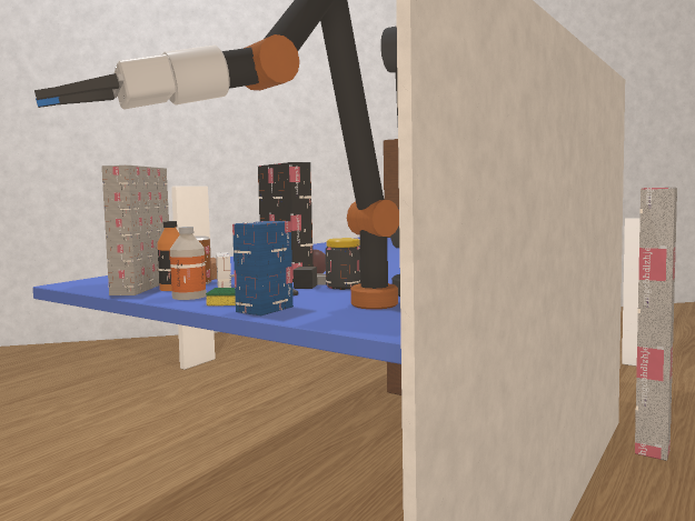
Prompt: distance camera the box at (224,270)
(in meters) Leave out the unit.
Response: 1.24

Prompt: Can you see whether the bottle at (187,267) or pixel (575,111) is farther from the camera?
Response: pixel (575,111)

Prompt: How far from the camera would you say pixel (378,236) is (meters)? Leave out the unit.
Response: 1.02

Prompt: Camera distance of pixel (61,480) (meters)? Leave out the unit.
Response: 1.83

